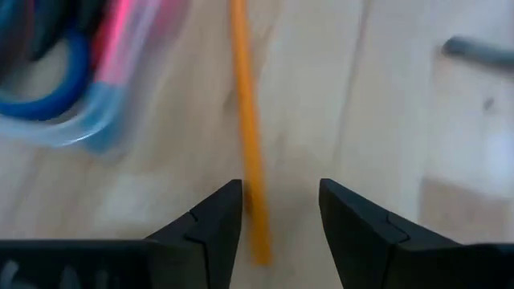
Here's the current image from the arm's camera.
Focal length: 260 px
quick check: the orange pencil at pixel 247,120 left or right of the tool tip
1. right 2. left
2.
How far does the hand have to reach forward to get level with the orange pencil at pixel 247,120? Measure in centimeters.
0.8 centimeters
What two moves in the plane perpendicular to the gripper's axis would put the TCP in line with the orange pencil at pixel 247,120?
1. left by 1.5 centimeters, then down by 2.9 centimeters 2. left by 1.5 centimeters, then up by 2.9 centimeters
2.
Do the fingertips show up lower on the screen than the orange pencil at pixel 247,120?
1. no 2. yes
2.
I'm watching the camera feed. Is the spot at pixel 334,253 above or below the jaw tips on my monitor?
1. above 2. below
2.
